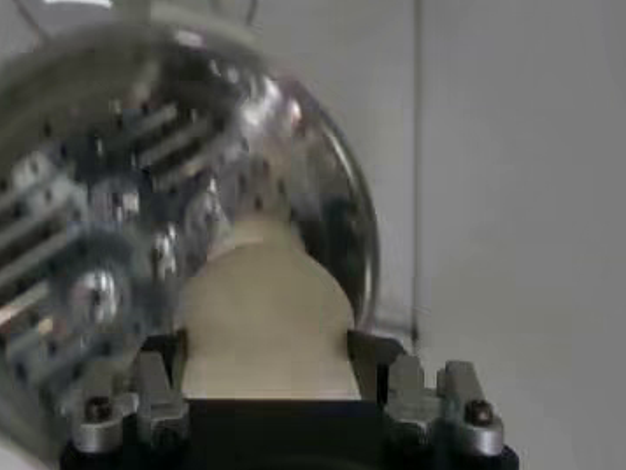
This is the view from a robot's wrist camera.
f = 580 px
The distance from the camera to the surface at (100, 241) is 40.1 cm.
The distance from the camera to the surface at (504, 67) is 59.5 cm.
The distance from the camera to the surface at (120, 299) is 39.9 cm.
The distance from the camera to the surface at (507, 65) is 59.0 cm.
